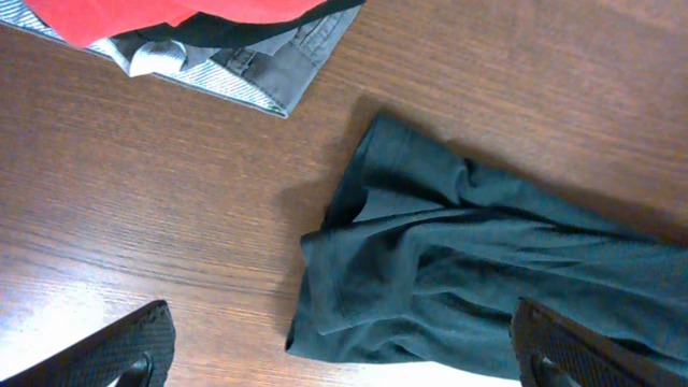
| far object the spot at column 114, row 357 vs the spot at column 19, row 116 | the spot at column 19, row 116 |
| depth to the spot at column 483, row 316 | 273 millimeters |
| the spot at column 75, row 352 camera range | 66 millimeters |
